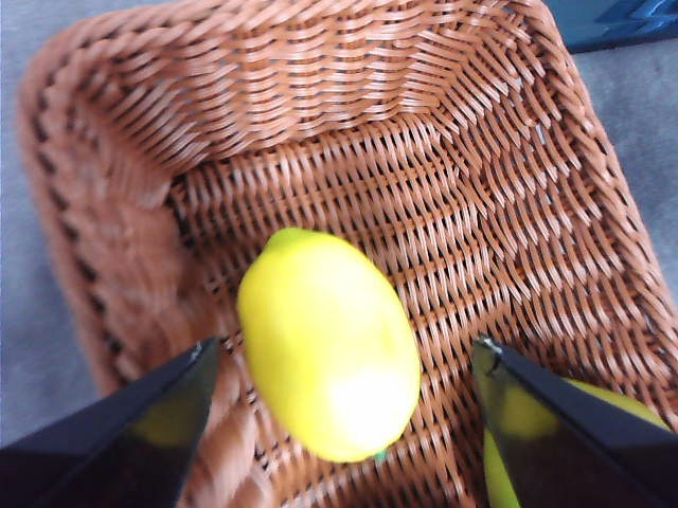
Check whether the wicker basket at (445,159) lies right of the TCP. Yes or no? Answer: yes
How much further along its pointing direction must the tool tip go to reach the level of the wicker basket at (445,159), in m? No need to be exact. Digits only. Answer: 0.12
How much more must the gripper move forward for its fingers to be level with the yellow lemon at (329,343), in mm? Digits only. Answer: 14
